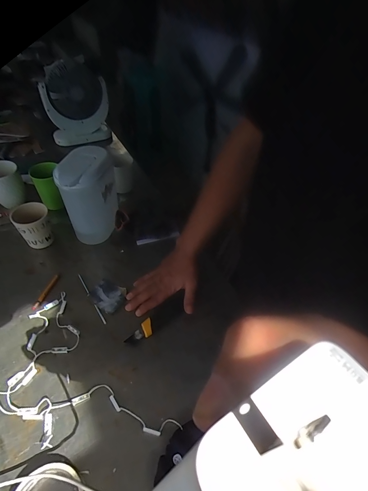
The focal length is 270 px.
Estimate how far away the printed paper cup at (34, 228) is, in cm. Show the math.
Edges: (27, 202), (36, 249)
Actual size ≈ 10.8 cm
Size in the image = √((36 - 27)² + (249 - 202)²) = 48 px
Depth = focal length · actual size / size in the image = 270 · 10.8 / 48 = 60.8 cm
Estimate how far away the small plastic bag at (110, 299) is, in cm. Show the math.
Edges: (93, 287), (121, 305)
Actual size ≈ 6.8 cm
Size in the image = √((121 - 93)² + (305 - 287)²) = 33 px
Depth = focal length · actual size / size in the image = 270 · 6.8 / 33 = 55.6 cm
